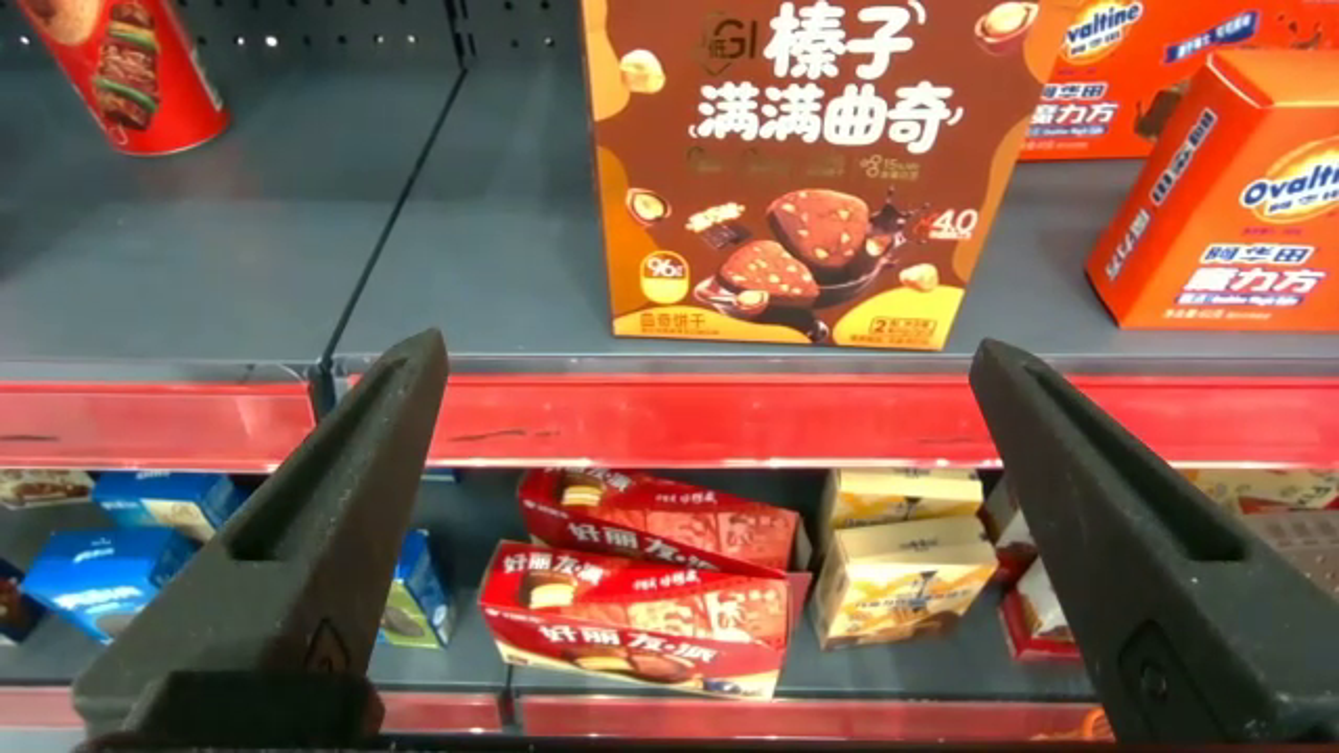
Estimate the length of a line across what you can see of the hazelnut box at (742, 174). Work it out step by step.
Actual span ≈ 13.0 cm
Endpoints: (597, 174), (1009, 174)
Apparent span = 1009 − 597 = 412 px
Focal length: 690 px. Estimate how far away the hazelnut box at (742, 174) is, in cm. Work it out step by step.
Depth = focal length × actual span ÷ apparent span = 690 × 13.0 ÷ 412 = 21.8 cm
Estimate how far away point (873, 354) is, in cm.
27.4
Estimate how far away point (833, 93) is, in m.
0.199
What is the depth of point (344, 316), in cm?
31.0
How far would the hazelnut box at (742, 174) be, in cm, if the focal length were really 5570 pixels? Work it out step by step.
Depth = focal length × actual span ÷ apparent span = 5570 × 13.0 ÷ 412 = 175.8 cm
